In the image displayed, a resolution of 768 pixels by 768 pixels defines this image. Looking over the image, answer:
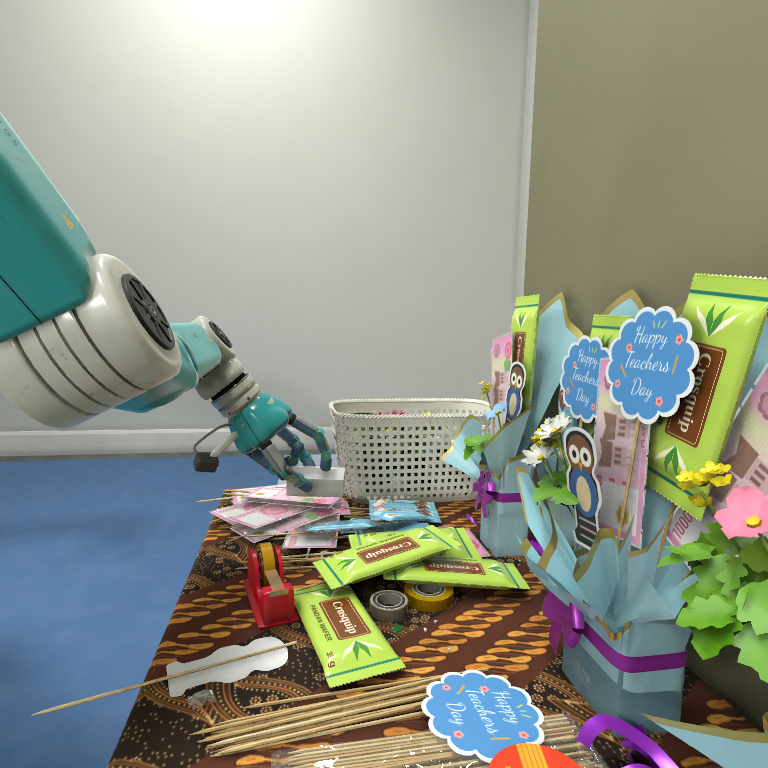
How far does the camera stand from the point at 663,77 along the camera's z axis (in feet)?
1.565

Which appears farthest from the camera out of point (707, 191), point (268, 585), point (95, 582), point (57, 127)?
point (57, 127)

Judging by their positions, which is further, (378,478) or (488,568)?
(378,478)

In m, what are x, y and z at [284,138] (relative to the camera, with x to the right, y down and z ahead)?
(-0.411, -1.013, 2.092)

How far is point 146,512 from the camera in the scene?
1469mm

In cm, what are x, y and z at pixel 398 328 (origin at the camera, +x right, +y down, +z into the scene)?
(6.5, -24.8, 226.7)

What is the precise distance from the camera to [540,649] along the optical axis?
1.508 feet

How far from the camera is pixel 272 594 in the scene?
481 millimetres

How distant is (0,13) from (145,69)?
519mm

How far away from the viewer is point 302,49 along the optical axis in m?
2.063

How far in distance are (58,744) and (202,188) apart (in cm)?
191.2

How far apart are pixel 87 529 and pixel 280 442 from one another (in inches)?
37.41

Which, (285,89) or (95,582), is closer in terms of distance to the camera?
(95,582)

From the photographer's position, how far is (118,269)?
33.4 cm

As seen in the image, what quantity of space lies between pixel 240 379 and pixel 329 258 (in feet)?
5.376

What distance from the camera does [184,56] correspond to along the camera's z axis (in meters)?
1.994

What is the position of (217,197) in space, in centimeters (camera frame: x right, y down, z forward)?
(-68.2, -76.3, 207.5)

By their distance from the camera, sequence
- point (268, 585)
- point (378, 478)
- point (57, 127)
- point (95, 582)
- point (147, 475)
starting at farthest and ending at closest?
point (57, 127) → point (147, 475) → point (95, 582) → point (378, 478) → point (268, 585)

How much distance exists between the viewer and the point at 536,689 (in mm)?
409

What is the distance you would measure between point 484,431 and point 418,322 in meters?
1.503

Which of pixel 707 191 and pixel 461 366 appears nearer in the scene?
pixel 707 191

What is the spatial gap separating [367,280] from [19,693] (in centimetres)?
178.9

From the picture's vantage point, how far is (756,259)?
1.249 feet
